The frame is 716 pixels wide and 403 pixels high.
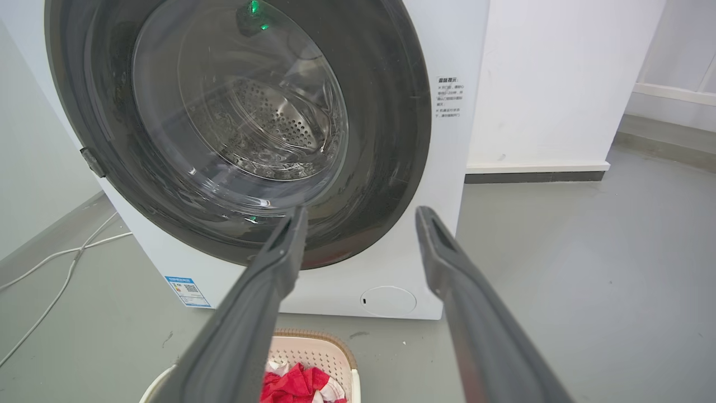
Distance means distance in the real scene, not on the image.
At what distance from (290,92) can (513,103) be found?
81.5 centimetres

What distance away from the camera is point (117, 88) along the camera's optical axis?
1.182 feet

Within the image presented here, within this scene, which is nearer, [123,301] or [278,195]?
[278,195]

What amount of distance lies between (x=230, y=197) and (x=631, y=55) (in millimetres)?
1149

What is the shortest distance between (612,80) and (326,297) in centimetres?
105.9

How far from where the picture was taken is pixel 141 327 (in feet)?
2.281

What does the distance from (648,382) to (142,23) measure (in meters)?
1.001

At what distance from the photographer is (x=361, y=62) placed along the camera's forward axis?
28.4cm

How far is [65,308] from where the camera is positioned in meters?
0.766

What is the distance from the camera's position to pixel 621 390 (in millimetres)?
478

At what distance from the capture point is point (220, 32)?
343mm

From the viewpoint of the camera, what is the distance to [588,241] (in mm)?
782

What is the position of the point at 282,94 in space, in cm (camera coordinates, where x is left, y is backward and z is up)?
(10.5, -39.9, 14.8)

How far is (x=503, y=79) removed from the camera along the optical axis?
33.96 inches

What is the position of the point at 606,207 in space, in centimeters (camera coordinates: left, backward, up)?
(-83.8, -88.9, -3.5)

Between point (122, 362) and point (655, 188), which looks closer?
point (122, 362)

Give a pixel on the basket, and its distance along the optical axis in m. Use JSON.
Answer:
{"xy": [314, 350], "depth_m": 0.485}

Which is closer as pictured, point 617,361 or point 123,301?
point 617,361
